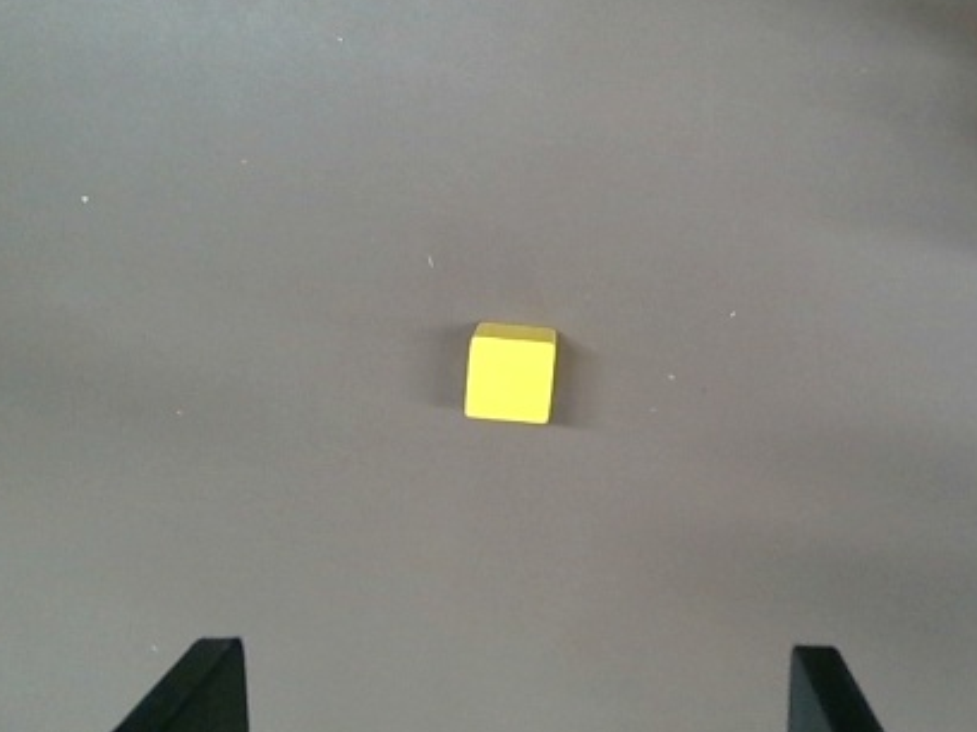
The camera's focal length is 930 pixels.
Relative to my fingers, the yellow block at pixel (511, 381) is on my left.
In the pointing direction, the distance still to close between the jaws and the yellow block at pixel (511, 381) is 38.2 centimetres.
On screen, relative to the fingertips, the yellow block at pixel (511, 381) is higher.
